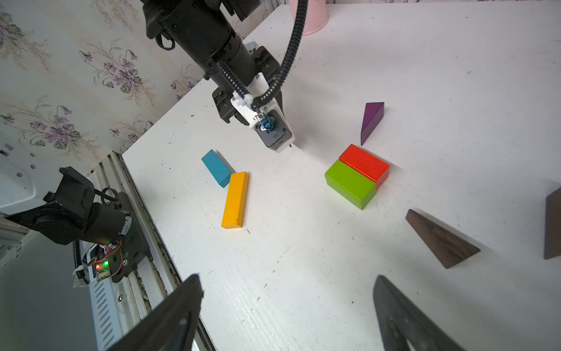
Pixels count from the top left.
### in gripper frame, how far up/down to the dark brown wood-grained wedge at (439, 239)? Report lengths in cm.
5.3cm down.

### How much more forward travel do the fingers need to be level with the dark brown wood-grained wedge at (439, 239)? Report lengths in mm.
Approx. 86mm.

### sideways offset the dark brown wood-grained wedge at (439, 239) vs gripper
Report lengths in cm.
15.5cm to the right.

